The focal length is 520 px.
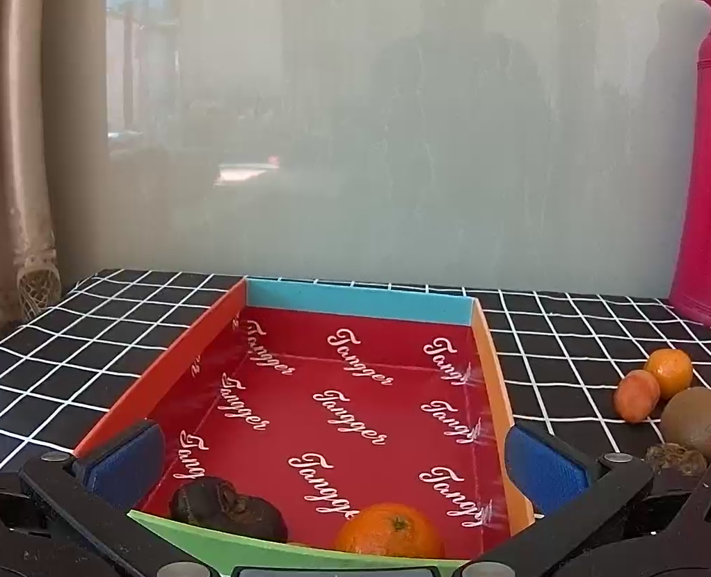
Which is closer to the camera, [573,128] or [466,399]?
[466,399]

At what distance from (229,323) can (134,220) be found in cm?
35.6

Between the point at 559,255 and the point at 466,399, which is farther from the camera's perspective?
the point at 559,255

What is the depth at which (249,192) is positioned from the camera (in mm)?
592

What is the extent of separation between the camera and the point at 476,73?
1.721ft

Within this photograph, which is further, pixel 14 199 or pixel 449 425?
pixel 14 199

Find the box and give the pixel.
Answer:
(489, 368)

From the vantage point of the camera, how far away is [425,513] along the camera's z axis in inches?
9.09

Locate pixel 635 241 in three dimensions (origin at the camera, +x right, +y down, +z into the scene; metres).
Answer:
(0.334, -0.057, 0.555)

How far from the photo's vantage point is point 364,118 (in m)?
0.55

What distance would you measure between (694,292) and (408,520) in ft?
1.54

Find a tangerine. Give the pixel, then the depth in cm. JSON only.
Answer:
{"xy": [389, 530], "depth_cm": 17.2}

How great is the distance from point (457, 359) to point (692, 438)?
0.581ft

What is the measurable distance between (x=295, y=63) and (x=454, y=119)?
0.615 ft

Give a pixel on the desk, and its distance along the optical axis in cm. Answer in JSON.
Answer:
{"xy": [579, 347], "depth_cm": 41.8}

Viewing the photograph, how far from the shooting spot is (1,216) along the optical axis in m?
0.54

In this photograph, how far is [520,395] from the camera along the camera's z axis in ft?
1.13

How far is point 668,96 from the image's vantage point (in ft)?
1.64

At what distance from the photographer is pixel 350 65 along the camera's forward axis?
53.7 cm

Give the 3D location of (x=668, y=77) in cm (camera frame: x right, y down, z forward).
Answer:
(36.9, -24.8, 49.2)

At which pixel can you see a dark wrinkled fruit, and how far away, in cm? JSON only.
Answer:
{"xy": [225, 507], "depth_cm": 18.8}
